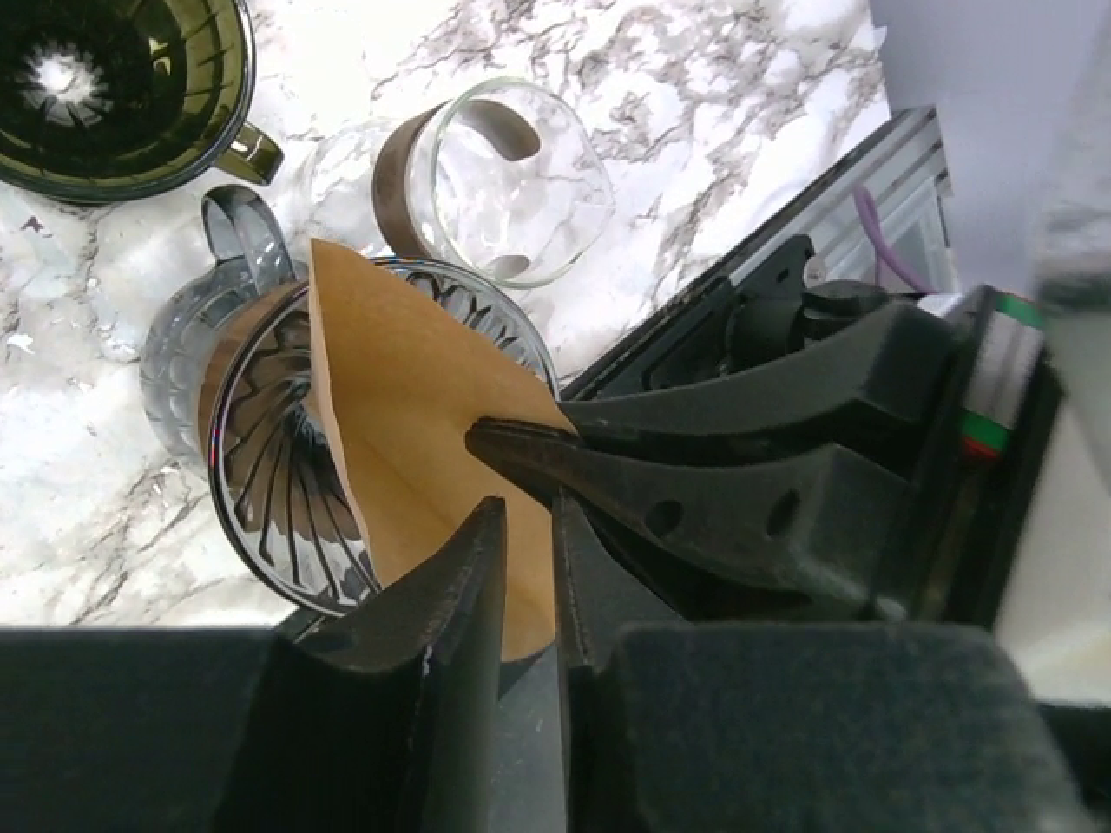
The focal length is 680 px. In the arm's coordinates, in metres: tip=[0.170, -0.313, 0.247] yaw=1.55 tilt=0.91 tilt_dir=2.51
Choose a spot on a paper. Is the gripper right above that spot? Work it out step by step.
Paper: pixel (403, 377)
Where the gripper would land: (530, 511)
Gap right in the picture ≈ -0.012 m
Gap up in the picture ≈ 0.027 m
Picture right, in the arm's axes = (cos(yaw), sin(yaw)) = (cos(1.55), sin(1.55)) = (0.021, 1.000)
Picture up, in the arm's axes = (-sin(yaw), cos(yaw)) = (-1.000, 0.021)
Move = gap right * picture right + gap up * picture up = -0.012 * (0.021, 1.000) + 0.027 * (-1.000, 0.021) = (-0.027, -0.011) m
Target = tip + move = (0.170, -0.313) + (-0.027, -0.011) = (0.143, -0.324) m
Length of the move = sqrt((-0.027)^2 + (-0.011)^2) = 0.029 m
Lined up (within 0.02 m)? 0.029 >= 0.02, so no
